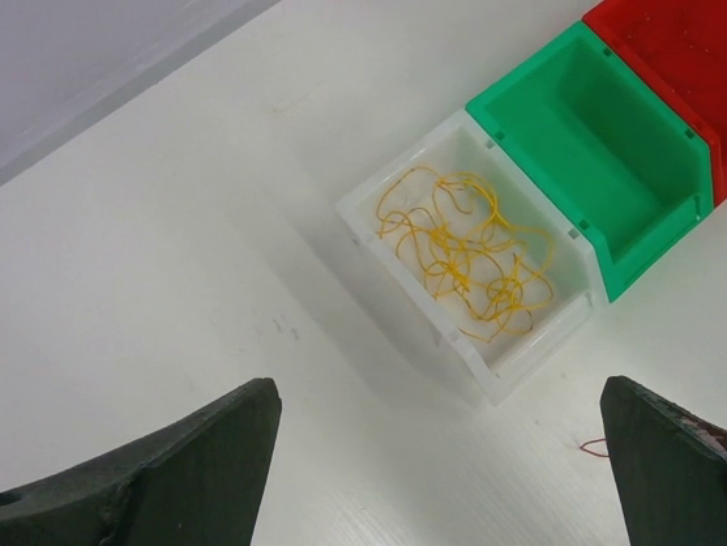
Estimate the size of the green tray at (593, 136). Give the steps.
Real span ~ 18.4 cm
Opposite edges: (533, 56), (674, 243)
Span in pixels = sqrt((674 - 533)**2 + (243 - 56)**2) = 234 px
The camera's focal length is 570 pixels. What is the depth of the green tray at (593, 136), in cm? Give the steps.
Depth = focal length * real span / span in pixels = 570 * 18.4 / 234 = 44.8 cm
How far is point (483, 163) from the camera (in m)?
0.416
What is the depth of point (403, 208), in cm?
44.4
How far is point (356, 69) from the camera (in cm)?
50.3
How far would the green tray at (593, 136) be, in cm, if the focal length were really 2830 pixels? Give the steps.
Depth = focal length * real span / span in pixels = 2830 * 18.4 / 234 = 222.5 cm
